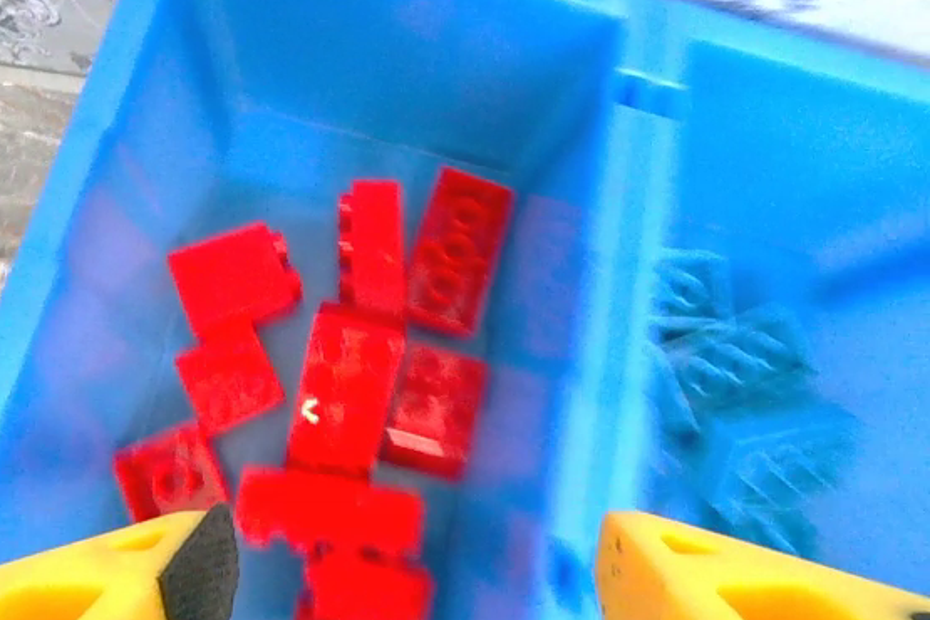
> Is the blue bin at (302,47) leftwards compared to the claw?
Yes
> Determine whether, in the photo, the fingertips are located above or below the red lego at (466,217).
Below
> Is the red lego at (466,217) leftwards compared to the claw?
No
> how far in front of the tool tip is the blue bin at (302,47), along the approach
Roughly 18.6 cm
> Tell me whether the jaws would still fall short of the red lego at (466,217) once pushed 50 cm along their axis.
No
